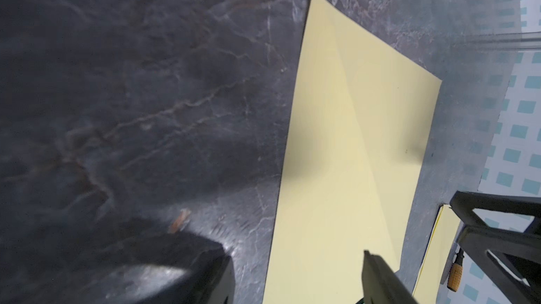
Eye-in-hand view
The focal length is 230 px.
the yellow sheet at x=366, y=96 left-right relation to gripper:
right
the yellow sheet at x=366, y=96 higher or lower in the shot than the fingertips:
higher
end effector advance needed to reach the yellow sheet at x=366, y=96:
73 mm
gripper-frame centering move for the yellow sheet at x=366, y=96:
43 mm to the right, 47 mm up
